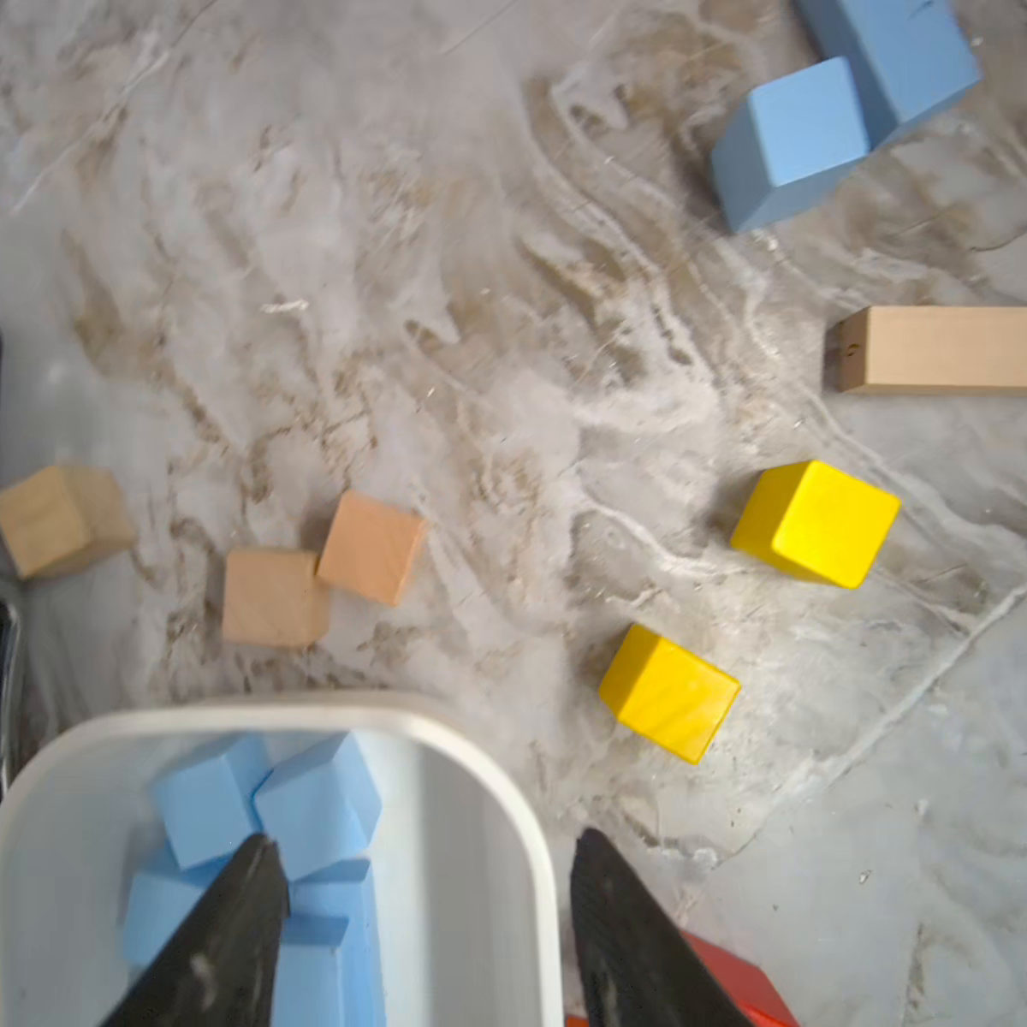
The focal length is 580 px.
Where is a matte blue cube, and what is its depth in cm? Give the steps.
Location: (201, 793)
Opposite edges: (162, 820), (256, 787)
Apparent span = sqrt((256 - 162)^2 + (820 - 787)^2) = 100 px
Physical span ≈ 3.3 cm
Distance = focal length * physical span / apparent span = 580 * 3.3 / 100 = 19.1 cm
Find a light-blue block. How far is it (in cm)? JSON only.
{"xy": [789, 147], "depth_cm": 17.8}
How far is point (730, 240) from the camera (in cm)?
20.8
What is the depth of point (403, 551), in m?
0.19
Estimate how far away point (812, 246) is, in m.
0.21
